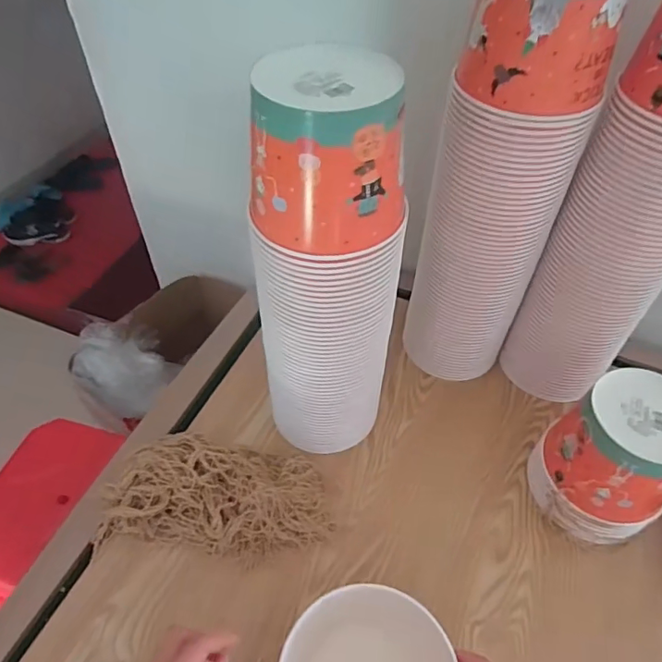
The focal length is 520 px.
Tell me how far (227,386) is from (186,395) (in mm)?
70

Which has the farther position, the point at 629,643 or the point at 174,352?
the point at 174,352

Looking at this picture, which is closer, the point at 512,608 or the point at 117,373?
the point at 512,608

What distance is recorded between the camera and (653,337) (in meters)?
1.241

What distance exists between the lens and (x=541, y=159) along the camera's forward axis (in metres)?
0.566

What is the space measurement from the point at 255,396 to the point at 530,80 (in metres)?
0.572

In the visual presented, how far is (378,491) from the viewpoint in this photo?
73.9cm

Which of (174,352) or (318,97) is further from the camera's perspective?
(174,352)

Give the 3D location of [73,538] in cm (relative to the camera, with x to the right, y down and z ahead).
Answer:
(-34.5, 27.8, 68.9)

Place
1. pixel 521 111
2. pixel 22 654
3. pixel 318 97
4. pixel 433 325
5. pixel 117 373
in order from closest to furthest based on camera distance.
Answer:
pixel 318 97
pixel 521 111
pixel 22 654
pixel 433 325
pixel 117 373

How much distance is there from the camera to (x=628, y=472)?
57.8 centimetres

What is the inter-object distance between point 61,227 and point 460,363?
6.782ft

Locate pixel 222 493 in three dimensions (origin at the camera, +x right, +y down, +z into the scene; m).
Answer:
(-0.145, 0.216, 0.686)

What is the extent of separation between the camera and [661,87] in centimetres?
50.2

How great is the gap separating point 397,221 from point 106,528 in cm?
54.8

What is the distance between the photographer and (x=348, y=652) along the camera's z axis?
22.04 inches

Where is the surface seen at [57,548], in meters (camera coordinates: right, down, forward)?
(-0.363, 0.289, 0.684)

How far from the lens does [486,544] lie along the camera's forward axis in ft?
2.261

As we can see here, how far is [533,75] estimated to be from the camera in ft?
1.634

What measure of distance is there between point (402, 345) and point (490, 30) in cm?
50.4

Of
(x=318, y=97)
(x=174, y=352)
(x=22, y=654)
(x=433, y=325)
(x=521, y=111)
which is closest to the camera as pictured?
(x=318, y=97)

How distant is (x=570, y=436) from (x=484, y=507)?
16.2 centimetres

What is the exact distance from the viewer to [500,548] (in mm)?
686
